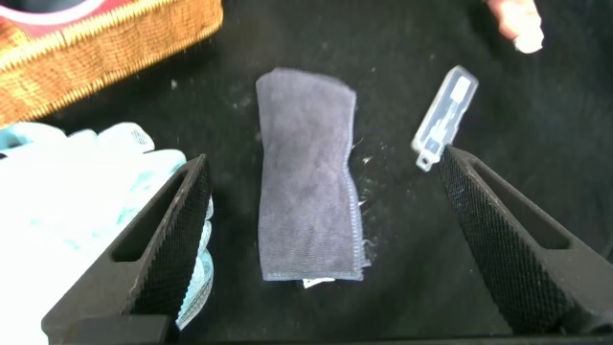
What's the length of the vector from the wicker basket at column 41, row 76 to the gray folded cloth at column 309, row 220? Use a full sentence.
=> The distance of the wicker basket at column 41, row 76 from the gray folded cloth at column 309, row 220 is about 21.8 cm.
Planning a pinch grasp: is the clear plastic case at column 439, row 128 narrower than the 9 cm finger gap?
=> Yes.
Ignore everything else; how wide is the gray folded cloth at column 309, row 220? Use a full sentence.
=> The estimated width of the gray folded cloth at column 309, row 220 is 7.7 cm.
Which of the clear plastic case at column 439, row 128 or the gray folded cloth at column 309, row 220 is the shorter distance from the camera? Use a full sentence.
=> Weighing the clear plastic case at column 439, row 128 against the gray folded cloth at column 309, row 220 for camera distance, the nearer is the gray folded cloth.
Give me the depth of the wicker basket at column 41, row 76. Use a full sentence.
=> The camera's distance to the wicker basket at column 41, row 76 comes out to 21.1 cm.
